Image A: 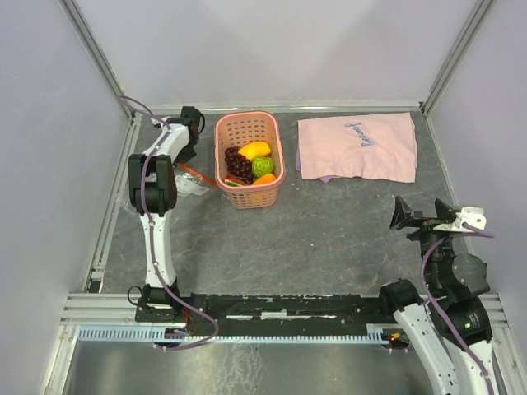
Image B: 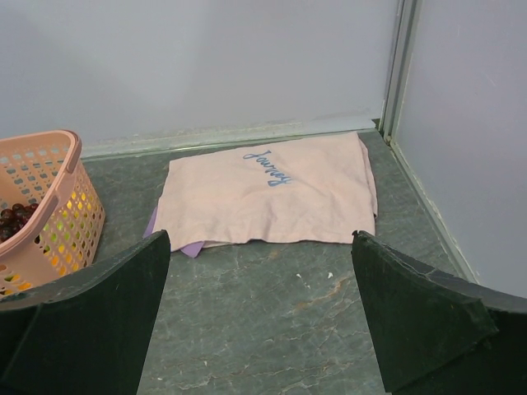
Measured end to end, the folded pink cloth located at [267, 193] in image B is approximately 420 millimetres.
